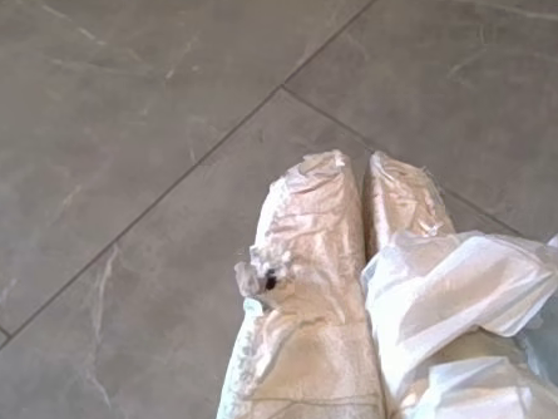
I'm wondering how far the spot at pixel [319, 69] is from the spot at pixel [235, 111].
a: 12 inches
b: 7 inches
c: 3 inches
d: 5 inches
d: 5 inches
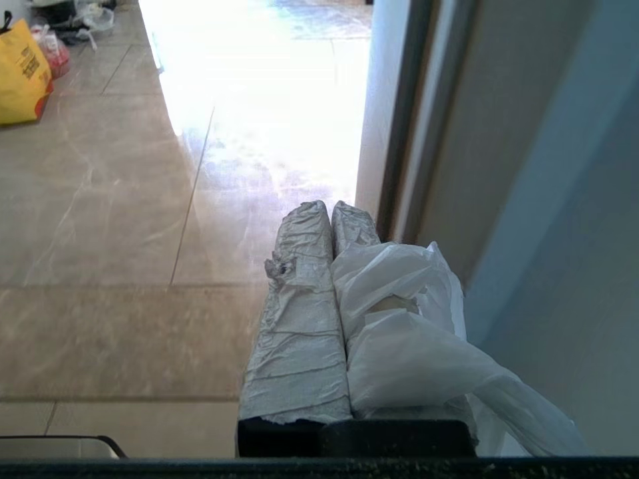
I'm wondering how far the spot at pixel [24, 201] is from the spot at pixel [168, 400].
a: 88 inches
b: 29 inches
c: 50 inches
b: 29 inches
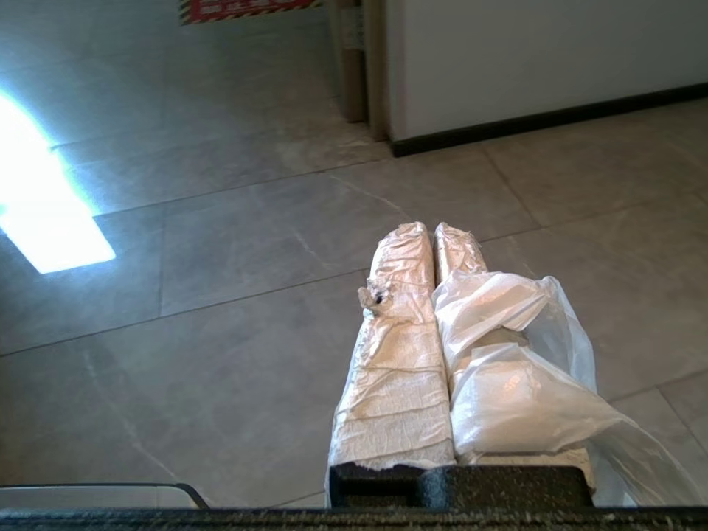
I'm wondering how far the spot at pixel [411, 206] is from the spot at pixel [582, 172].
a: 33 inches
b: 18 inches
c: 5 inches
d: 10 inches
b: 18 inches
